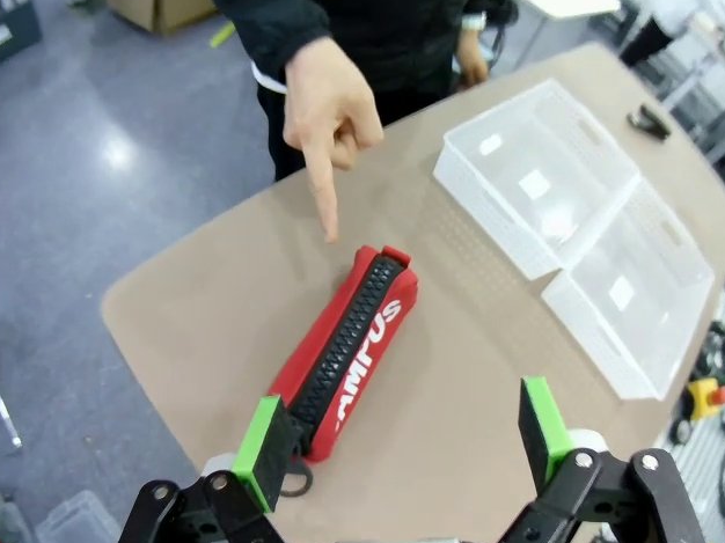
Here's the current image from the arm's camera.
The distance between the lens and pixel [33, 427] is 100.4cm.
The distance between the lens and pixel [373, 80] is 67.8cm.
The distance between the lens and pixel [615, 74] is 80.8cm.
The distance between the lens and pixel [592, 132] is 58.3cm.
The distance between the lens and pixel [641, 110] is 70.2cm.
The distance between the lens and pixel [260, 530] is 7.8cm.
